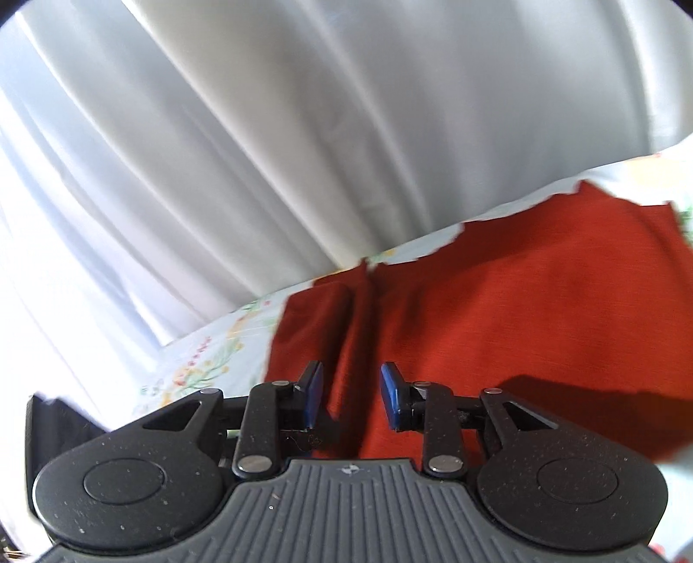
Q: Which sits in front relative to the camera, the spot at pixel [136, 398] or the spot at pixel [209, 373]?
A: spot at pixel [209, 373]
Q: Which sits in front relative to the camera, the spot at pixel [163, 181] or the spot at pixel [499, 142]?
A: spot at pixel [499, 142]
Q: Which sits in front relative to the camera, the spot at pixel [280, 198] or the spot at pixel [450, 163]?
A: spot at pixel [450, 163]
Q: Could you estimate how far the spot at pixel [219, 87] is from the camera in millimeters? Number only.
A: 272
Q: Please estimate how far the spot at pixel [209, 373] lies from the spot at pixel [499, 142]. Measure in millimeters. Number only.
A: 502
